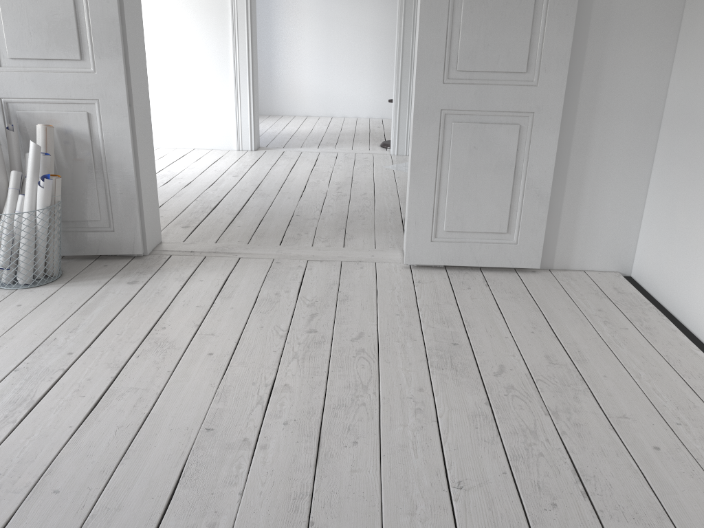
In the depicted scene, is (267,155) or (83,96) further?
(267,155)

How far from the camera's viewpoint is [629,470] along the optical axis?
1633 millimetres

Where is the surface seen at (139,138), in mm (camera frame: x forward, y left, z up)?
(2933, 1020, 593)

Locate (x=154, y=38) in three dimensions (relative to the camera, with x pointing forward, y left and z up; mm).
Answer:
(5606, 1817, 2057)

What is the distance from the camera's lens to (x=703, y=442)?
1.76 meters

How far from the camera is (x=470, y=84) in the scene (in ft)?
8.86

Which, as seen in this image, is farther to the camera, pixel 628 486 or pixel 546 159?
pixel 546 159

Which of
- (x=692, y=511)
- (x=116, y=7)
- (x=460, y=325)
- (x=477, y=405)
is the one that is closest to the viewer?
(x=692, y=511)

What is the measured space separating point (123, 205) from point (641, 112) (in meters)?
2.47

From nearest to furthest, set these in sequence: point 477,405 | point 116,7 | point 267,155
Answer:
point 477,405 < point 116,7 < point 267,155

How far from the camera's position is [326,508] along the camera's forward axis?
4.83 feet

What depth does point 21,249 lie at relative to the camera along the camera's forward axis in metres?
2.64

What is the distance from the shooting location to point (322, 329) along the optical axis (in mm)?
2370

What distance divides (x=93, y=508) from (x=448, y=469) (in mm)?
887

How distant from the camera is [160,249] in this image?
317cm

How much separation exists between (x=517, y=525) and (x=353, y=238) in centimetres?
218

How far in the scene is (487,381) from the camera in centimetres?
204

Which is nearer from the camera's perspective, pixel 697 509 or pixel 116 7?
pixel 697 509

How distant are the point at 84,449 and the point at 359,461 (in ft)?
2.45

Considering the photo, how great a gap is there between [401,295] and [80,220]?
159 cm

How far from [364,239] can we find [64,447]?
2063 millimetres

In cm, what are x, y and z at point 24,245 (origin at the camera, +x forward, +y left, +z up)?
(263, 141, 7)

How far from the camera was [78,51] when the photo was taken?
2.68m
